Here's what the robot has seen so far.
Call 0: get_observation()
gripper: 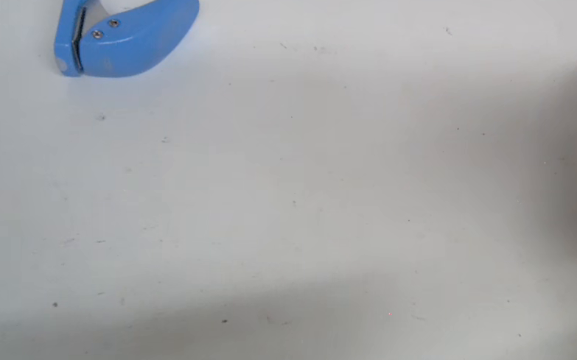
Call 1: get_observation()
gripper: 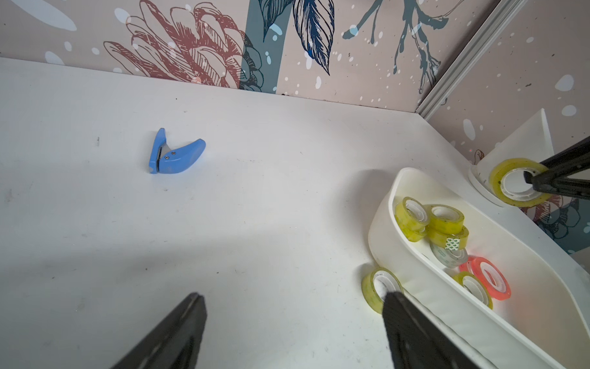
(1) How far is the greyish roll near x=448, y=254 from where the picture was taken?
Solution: roughly 0.317 metres
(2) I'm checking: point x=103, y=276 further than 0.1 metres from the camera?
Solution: yes
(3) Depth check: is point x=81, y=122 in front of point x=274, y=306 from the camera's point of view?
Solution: no
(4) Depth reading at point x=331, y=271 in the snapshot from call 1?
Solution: roughly 0.252 metres
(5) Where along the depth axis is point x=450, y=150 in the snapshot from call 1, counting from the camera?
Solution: roughly 0.631 metres
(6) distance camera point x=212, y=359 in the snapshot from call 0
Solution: roughly 0.192 metres
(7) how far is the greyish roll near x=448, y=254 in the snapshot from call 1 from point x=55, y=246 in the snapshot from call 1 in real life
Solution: roughly 0.440 metres
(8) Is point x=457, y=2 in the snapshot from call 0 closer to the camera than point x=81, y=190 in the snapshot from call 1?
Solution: no
